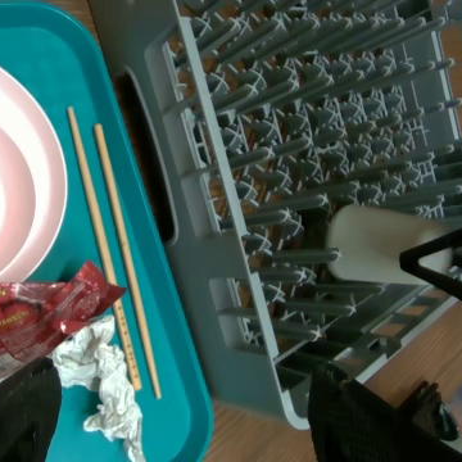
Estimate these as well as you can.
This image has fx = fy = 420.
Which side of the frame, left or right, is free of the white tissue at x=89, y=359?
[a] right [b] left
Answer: [a]
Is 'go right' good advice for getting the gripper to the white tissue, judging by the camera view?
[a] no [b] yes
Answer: [a]
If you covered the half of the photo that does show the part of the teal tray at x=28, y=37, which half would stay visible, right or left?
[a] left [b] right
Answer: [b]
